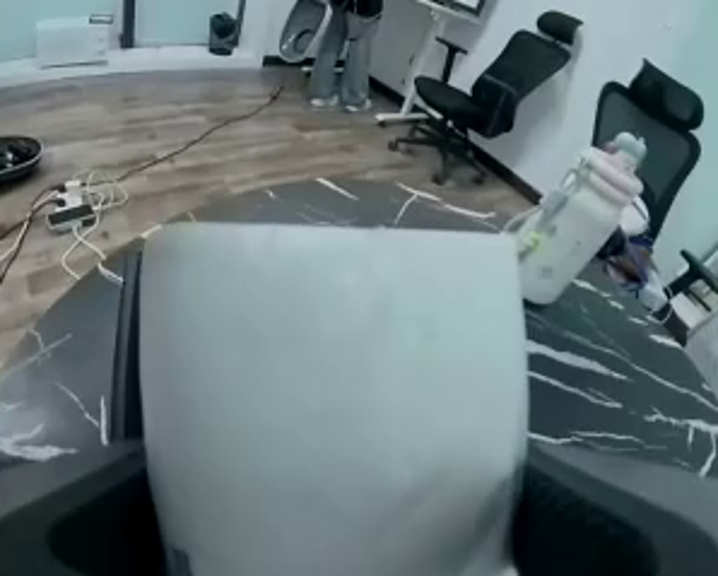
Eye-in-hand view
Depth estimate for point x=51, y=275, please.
I'd estimate 95.7cm.
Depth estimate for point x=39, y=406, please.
I'd estimate 17.1cm.
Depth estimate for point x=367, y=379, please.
I'd estimate 6.3cm.
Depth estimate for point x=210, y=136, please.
I'd estimate 181.2cm.
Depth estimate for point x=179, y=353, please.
I'd estimate 5.9cm.
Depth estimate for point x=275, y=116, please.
I'd estimate 220.3cm.
